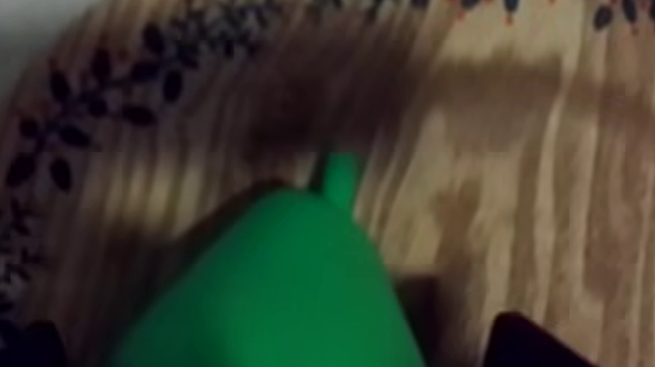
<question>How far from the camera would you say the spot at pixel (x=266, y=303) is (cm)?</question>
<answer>13.8 centimeters</answer>
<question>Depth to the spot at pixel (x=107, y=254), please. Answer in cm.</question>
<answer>17.0 centimeters</answer>
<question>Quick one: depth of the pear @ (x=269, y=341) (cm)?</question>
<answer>13.5 centimeters</answer>
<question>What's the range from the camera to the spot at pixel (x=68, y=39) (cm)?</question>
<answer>16.4 centimeters</answer>
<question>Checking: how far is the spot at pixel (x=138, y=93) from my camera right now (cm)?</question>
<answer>16.9 centimeters</answer>
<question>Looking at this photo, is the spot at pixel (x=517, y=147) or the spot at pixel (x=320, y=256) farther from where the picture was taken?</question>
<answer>The spot at pixel (x=517, y=147)</answer>
